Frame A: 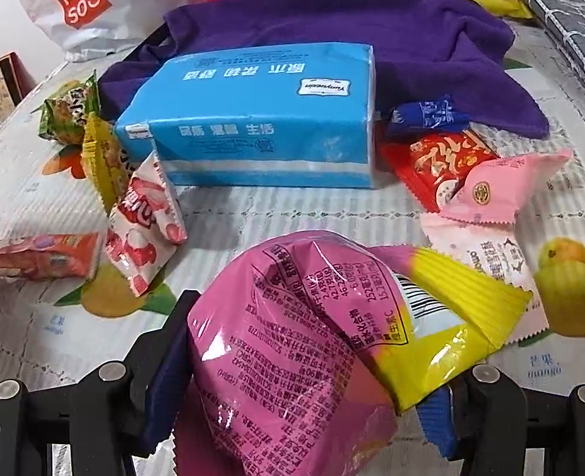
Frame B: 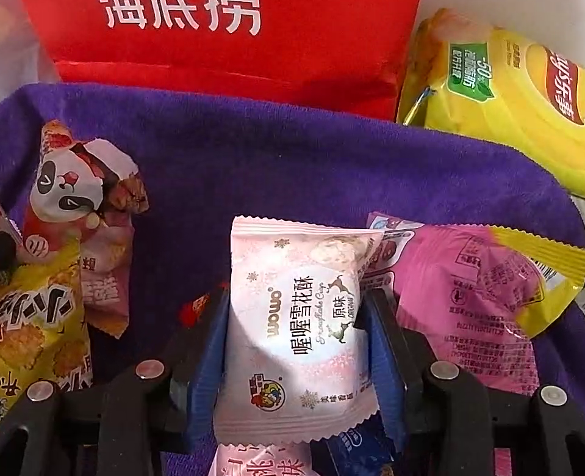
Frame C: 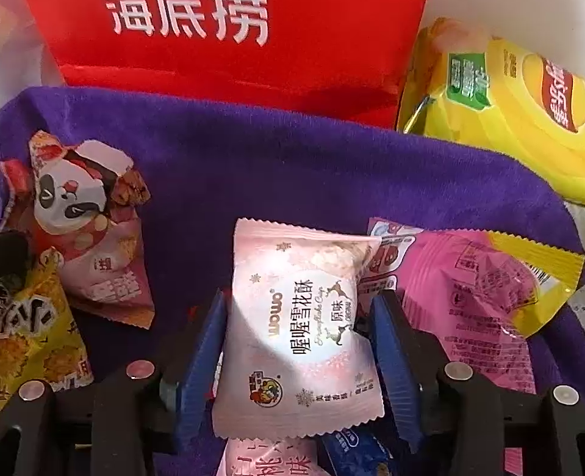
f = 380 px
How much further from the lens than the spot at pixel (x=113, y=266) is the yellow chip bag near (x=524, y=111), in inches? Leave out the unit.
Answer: 1.0
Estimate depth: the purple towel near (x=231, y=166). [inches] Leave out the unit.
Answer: 8.2
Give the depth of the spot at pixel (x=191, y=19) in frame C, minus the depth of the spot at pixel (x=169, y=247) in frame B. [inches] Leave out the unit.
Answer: -1.2
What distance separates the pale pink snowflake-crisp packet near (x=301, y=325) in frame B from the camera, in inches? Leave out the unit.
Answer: 4.1
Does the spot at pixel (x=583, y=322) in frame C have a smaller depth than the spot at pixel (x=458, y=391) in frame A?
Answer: No
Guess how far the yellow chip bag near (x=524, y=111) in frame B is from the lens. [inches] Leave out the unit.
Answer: 6.8
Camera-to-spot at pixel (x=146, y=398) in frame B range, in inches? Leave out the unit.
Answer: 2.7
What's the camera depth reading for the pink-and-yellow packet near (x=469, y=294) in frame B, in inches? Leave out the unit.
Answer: 4.2
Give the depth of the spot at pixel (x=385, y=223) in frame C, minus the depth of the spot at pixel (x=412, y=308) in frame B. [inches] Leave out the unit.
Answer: 2.4
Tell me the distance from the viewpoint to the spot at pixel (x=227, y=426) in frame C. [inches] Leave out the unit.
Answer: 4.1
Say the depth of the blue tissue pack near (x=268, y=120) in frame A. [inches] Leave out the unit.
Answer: 7.3
